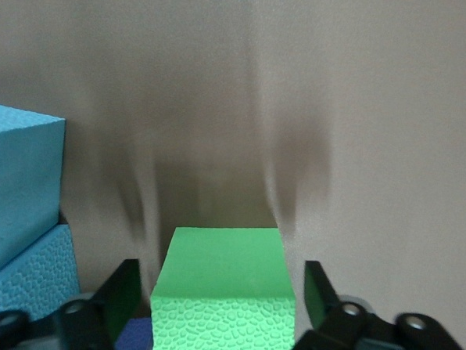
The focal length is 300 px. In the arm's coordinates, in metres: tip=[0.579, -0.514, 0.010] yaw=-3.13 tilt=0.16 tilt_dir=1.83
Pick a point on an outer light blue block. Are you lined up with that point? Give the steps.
Outer light blue block: pixel (25, 138)
Going straight down, the gripper lands at: (221, 280)
Error right in the image ≈ -0.082 m
Error up in the image ≈ 0.082 m
Image right, in the arm's axes = (cos(yaw), sin(yaw)) = (cos(-3.13), sin(-3.13)) = (-1.000, -0.012)
Image up, in the arm's axes = (-sin(yaw), cos(yaw)) = (0.012, -1.000)
Move = error right · image right + error up · image up = -0.082 · (-1.000, -0.012) + 0.082 · (0.012, -1.000) = (0.083, -0.081) m
New position = tip + move = (0.579, -0.514) + (0.083, -0.081) = (0.662, -0.595) m
Distance to move = √(0.083² + (-0.081)²) = 0.116 m
Lined up (within 0.02 m)? 0.116 ≥ 0.02, so no
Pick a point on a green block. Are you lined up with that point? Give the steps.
Green block: pixel (224, 295)
Going straight down, the gripper lands at: (221, 280)
Error right in the image ≈ 0.002 m
Error up in the image ≈ 0.021 m (as if seen from straight overhead; perspective puts the point's pixel below the landing spot)
Image right, in the arm's axes = (cos(yaw), sin(yaw)) = (cos(-3.13), sin(-3.13)) = (-1.000, -0.012)
Image up, in the arm's axes = (-sin(yaw), cos(yaw)) = (0.012, -1.000)
Move = error right · image right + error up · image up = 0.002 · (-1.000, -0.012) + 0.021 · (0.012, -1.000) = (-0.002, -0.021) m
New position = tip + move = (0.579, -0.514) + (-0.002, -0.021) = (0.577, -0.535) m
Distance to move = √((-0.002)² + (-0.021)²) = 0.021 m
Lined up (within 0.02 m)? 0.021 ≥ 0.02, so no
